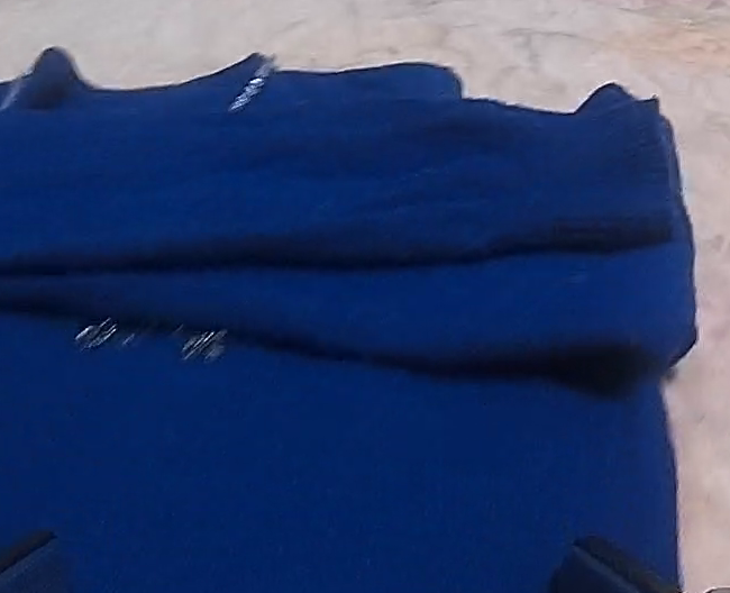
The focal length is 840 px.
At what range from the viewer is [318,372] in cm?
20.5

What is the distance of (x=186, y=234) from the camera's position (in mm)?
238

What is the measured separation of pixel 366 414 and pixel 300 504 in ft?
0.097

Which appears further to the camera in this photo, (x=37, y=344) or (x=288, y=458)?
(x=37, y=344)

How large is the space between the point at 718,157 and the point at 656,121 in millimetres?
48

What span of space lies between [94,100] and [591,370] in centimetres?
26.0

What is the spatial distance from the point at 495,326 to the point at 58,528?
0.373ft

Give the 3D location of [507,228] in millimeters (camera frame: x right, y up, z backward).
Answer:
(40, 19, -234)

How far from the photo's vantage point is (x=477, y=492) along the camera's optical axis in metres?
0.171

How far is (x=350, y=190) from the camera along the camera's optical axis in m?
0.259

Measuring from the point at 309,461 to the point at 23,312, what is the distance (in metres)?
0.106

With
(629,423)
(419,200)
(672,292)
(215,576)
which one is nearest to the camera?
(215,576)

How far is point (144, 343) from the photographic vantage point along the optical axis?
21.7 cm

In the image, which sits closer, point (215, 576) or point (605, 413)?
point (215, 576)

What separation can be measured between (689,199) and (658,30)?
180mm

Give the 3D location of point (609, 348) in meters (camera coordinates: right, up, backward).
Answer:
(0.059, -0.012, -0.195)

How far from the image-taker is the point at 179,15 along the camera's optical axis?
1.605ft

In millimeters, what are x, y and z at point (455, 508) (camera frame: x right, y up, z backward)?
(19, -44, -169)

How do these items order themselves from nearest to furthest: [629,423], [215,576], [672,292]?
[215,576] < [629,423] < [672,292]

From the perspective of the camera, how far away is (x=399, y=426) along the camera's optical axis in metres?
0.188

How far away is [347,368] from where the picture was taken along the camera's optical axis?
205mm

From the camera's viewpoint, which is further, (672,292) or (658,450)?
(672,292)

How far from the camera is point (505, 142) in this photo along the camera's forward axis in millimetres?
271
